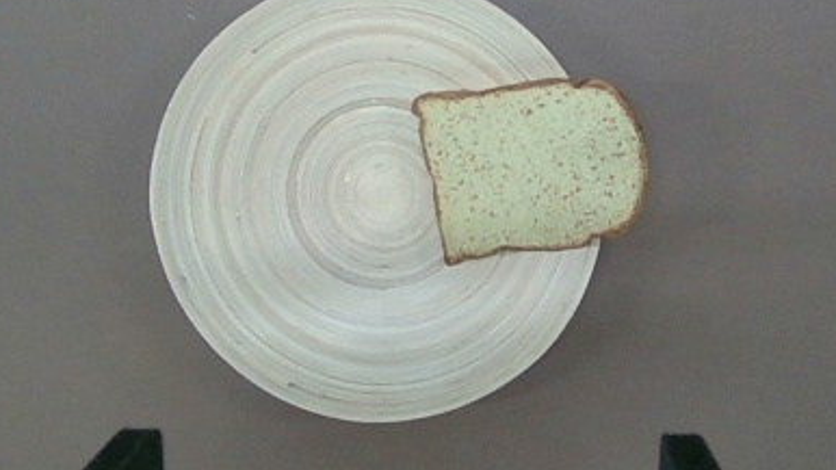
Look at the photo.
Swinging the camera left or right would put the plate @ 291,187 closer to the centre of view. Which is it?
left
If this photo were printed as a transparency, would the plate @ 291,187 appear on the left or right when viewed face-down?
right
